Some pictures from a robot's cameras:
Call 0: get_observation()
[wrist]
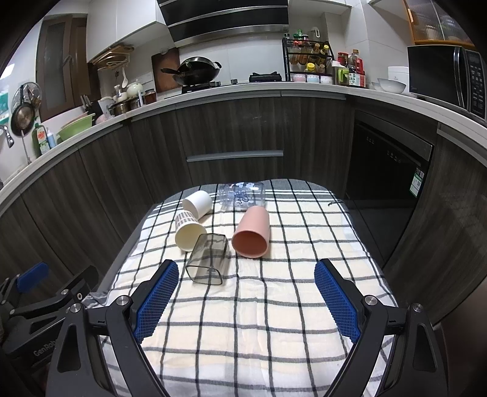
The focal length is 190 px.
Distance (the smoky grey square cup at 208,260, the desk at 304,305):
19 cm.
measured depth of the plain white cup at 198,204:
48 cm.
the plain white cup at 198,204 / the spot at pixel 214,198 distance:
12 cm.
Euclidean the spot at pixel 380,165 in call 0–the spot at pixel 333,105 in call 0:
44 cm.
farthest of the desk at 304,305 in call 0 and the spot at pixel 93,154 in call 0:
The spot at pixel 93,154 in call 0.
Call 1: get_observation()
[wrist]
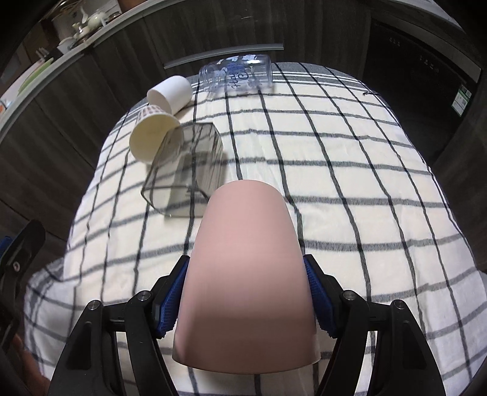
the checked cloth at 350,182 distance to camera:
19 cm.
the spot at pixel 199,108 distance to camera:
29 cm.
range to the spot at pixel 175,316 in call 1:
8 cm.
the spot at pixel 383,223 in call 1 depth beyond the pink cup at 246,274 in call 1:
8 cm.
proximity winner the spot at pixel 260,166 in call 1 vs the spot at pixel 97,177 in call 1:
The spot at pixel 260,166 in call 1.
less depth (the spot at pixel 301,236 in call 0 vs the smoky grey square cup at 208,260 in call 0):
The smoky grey square cup at 208,260 in call 0.
